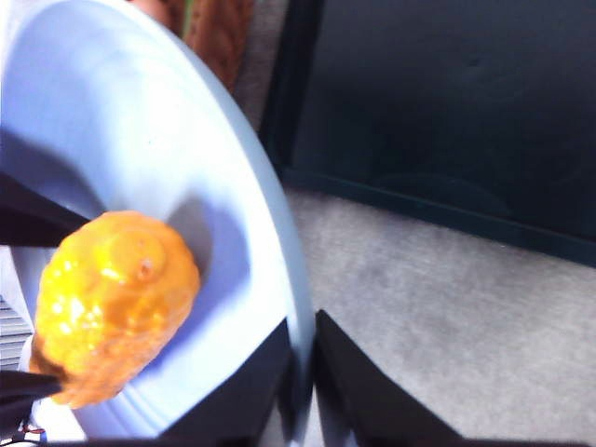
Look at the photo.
Query: For a 30 mm opening, is the corn @ (113, 298) narrow enough?
A: No
B: Yes
Result: A
Query: How long is the corn @ (113, 298) at its longest point?
A: 65 mm
B: 32 mm
Result: A
Query: Tell me the distance from the camera to the corn @ (113, 298).
A: 285 mm
B: 440 mm
C: 185 mm
D: 120 mm
Result: D
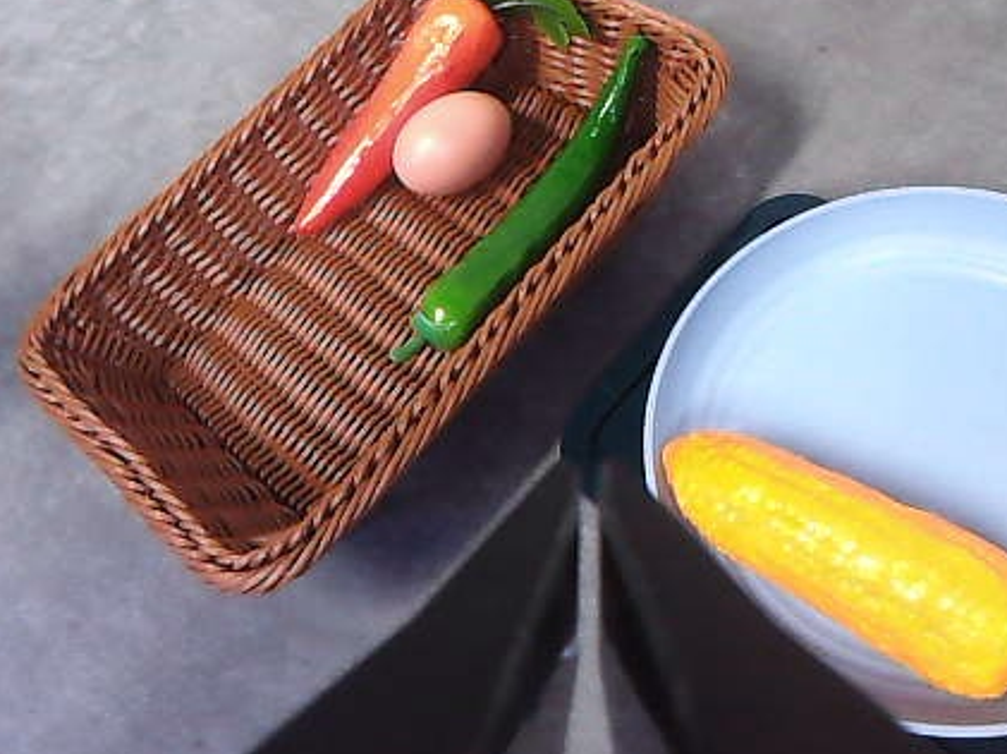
Query: Tell me the distance from the camera to the carrot @ (393, 108).
A: 213 mm
B: 782 mm
C: 507 mm
D: 329 mm
Result: C
